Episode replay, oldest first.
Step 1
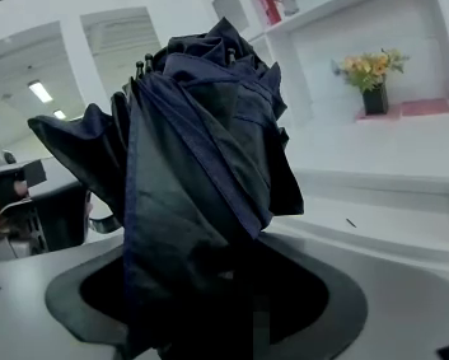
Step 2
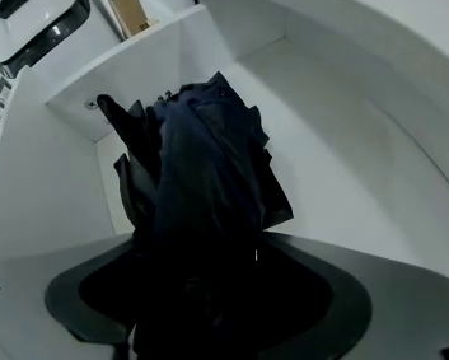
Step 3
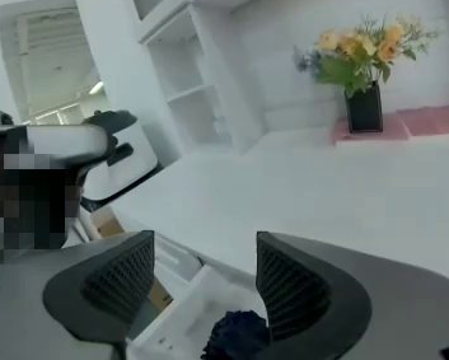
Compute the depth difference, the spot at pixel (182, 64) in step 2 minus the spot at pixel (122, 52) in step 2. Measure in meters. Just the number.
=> 0.040
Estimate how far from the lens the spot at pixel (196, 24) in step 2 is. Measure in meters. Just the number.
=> 0.153
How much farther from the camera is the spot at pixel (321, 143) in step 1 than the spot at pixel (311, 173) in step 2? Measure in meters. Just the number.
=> 0.536
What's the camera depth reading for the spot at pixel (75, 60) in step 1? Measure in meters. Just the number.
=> 1.243
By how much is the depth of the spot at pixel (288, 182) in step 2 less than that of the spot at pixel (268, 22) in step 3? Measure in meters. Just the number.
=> 0.347
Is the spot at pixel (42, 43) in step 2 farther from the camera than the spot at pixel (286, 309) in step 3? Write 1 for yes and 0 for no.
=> 1
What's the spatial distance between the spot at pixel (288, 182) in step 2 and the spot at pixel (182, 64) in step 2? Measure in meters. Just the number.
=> 0.166
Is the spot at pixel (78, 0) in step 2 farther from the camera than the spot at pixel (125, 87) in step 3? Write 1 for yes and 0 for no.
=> 0
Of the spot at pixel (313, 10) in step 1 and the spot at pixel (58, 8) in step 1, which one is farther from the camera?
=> spot at pixel (58, 8) in step 1
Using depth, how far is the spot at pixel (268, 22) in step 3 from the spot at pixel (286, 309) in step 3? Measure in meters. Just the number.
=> 0.753
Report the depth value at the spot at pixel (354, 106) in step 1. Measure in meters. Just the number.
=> 0.848
